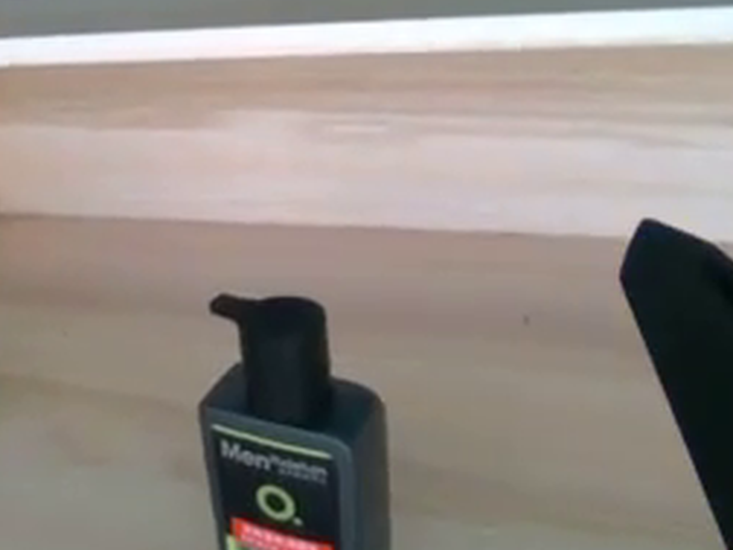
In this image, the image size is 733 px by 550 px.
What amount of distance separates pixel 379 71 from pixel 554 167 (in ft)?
0.439

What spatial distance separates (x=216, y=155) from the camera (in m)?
0.720

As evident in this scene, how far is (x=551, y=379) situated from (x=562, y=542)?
0.415 feet

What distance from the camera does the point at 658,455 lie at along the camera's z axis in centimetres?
48.4

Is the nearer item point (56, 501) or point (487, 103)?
point (56, 501)

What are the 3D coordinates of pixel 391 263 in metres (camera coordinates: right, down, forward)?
(0.015, -0.008, 0.673)

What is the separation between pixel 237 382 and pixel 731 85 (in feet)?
1.305

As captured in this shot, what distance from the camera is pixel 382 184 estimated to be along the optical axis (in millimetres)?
707

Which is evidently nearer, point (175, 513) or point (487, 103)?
point (175, 513)

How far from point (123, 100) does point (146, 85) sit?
0.081 feet

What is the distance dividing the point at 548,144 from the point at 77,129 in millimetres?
353

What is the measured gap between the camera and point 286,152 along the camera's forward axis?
2.324 ft

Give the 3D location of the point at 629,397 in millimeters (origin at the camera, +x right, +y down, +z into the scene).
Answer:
(134, 65, 528)

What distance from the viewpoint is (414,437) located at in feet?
1.646

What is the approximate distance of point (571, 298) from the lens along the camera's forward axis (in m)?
0.619

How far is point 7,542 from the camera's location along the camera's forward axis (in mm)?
428

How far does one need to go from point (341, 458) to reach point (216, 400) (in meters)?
0.053

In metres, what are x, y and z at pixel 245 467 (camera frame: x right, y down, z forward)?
(-0.046, 0.073, 0.358)

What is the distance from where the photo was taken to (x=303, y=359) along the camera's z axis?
336 millimetres

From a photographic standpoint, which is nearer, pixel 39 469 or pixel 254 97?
pixel 39 469

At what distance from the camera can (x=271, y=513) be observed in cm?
36.4
